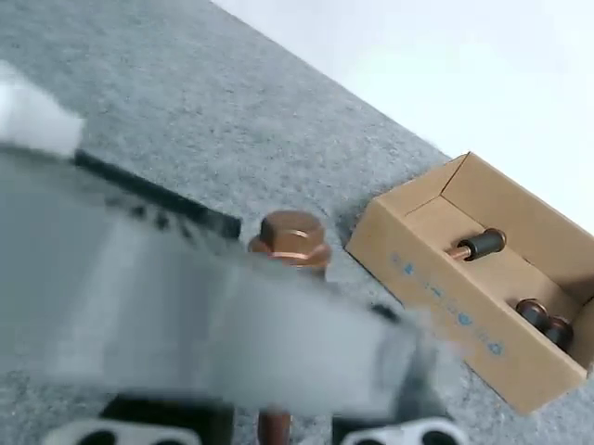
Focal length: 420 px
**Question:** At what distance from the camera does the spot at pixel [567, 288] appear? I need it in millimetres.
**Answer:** The spot at pixel [567, 288] sits about 344 mm away.

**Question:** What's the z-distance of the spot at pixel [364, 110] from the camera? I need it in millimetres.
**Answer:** 487 mm from the camera.

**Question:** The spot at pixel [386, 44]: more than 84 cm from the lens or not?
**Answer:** no

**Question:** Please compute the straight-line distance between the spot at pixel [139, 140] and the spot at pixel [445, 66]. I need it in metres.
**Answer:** That's roughly 0.312 m.

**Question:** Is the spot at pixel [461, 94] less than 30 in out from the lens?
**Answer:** yes

